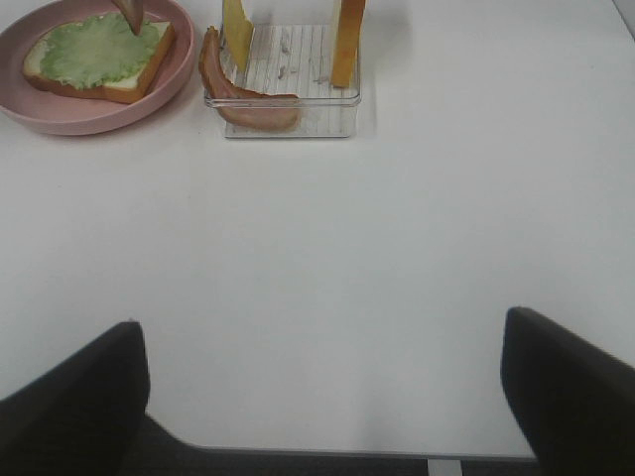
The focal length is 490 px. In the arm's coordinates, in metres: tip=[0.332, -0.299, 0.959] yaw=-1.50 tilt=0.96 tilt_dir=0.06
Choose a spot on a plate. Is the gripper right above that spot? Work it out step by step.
Plate: at (47, 113)
Spot straight below the gripper: (303, 473)
Gap right in the picture ≈ -0.238 m
Gap up in the picture ≈ 0.302 m
Picture right, in the arm's axes = (cos(yaw), sin(yaw)) = (cos(-1.50), sin(-1.50)) = (0.071, -0.997)
Picture up, in the arm's axes = (-sin(yaw), cos(yaw)) = (0.997, 0.071)
Move = gap right · picture right + gap up · picture up = -0.238 · (0.071, -0.997) + 0.302 · (0.997, 0.071) = (0.284, 0.259) m
Target = tip + move = (0.332, -0.299) + (0.284, 0.259) = (0.616, -0.040) m
Distance to move = √(0.284² + 0.259²) = 0.384 m
Lined up (within 0.02 m)? 0.384 ≥ 0.02, so no
